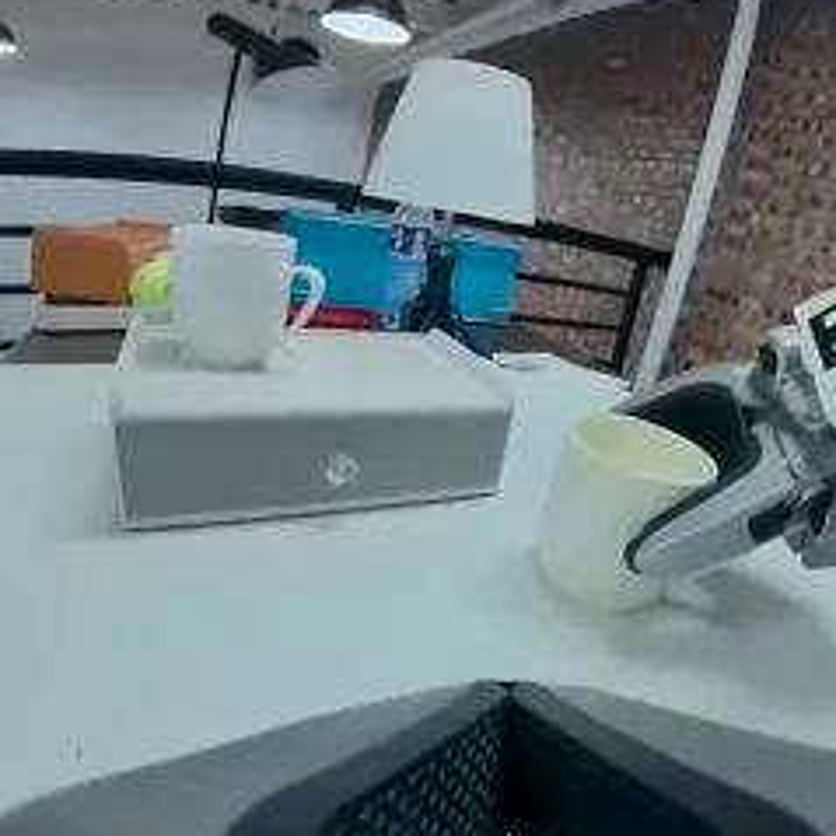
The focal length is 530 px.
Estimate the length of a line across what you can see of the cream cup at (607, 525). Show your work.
True size: about 11.5 cm
Opposite edges: (573, 601), (653, 426)
Size in the image = sqrt((653 - 573)^2 + (601 - 426)^2) = 192 px
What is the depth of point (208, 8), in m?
3.735
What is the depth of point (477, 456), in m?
0.356
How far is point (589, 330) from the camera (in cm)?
281.3
